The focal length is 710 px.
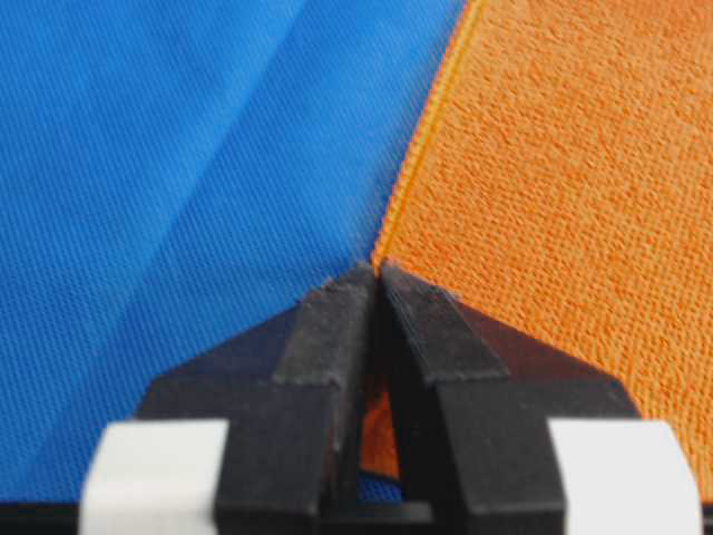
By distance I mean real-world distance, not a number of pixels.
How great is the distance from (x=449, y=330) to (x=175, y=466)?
52 mm

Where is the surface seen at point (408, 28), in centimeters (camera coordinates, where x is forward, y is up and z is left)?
(17.3, 5.7, -1.6)

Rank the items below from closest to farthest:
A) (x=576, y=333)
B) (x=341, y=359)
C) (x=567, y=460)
(x=567, y=460), (x=341, y=359), (x=576, y=333)

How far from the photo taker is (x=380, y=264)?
15.7 cm

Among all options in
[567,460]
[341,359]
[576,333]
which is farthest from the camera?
[576,333]

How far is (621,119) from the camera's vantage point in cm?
17.3

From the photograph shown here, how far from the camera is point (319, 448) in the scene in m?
0.074

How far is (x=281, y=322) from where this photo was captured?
0.112 m

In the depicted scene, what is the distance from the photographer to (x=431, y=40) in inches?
6.79

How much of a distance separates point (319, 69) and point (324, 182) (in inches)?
1.12

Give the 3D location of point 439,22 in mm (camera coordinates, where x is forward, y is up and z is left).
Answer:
(174, 59, -23)

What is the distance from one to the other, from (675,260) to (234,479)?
13.1 cm

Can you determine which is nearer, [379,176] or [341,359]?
[341,359]

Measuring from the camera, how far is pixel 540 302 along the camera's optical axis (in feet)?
0.525

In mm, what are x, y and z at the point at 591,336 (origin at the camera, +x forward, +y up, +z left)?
(158, -16, -55)

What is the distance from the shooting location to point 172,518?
6.7cm

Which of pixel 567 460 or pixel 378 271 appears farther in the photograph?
pixel 378 271

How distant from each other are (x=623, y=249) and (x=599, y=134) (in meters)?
0.029

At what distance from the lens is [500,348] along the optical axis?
10.1 centimetres

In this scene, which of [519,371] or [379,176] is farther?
[379,176]

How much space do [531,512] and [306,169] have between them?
10.8 cm

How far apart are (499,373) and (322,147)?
8.9 centimetres

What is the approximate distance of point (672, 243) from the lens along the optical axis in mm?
165
